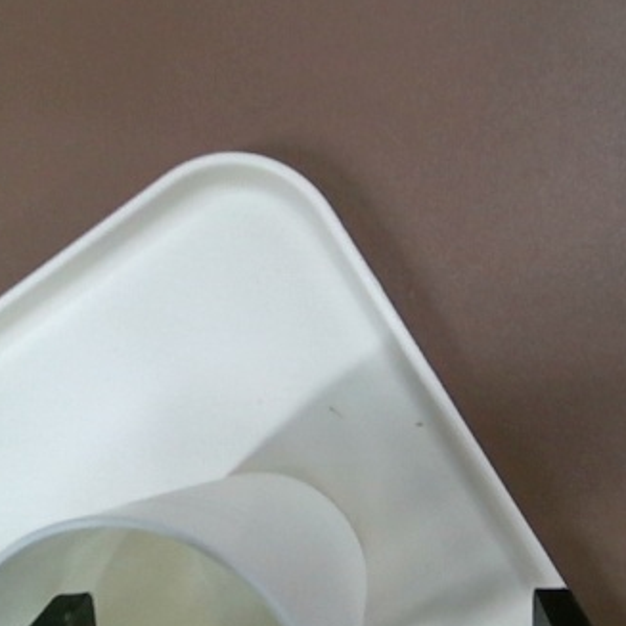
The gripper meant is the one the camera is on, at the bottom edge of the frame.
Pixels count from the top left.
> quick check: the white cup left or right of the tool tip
My answer: left.
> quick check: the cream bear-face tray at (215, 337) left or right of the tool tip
My answer: left.
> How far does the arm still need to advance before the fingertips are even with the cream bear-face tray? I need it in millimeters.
The cream bear-face tray is 56 mm ahead.
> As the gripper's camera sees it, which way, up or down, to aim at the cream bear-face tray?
Go up.
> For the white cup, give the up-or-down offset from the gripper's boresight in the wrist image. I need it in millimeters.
Around 17 mm up, I think.
